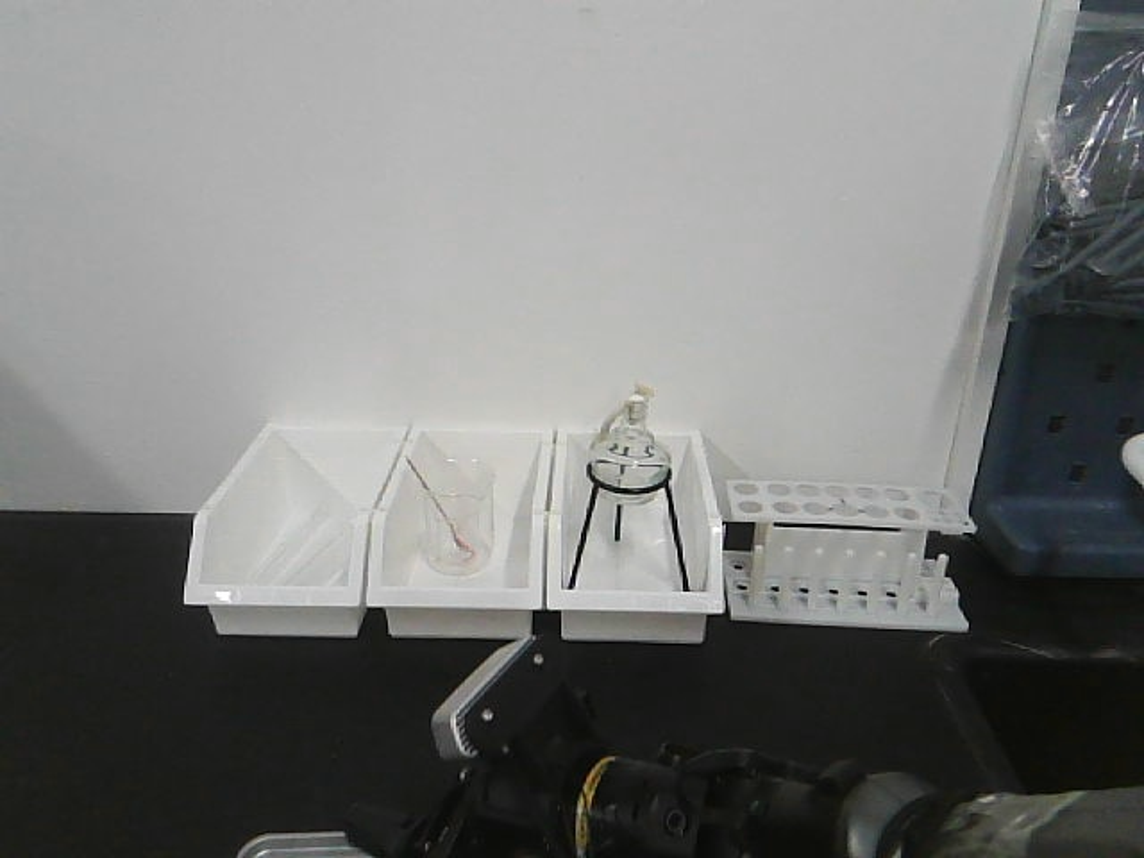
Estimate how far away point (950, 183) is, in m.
0.838
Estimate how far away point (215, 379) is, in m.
0.950
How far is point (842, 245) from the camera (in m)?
0.862
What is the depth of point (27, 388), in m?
0.946
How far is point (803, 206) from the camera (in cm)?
84.5
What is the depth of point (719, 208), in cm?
84.8
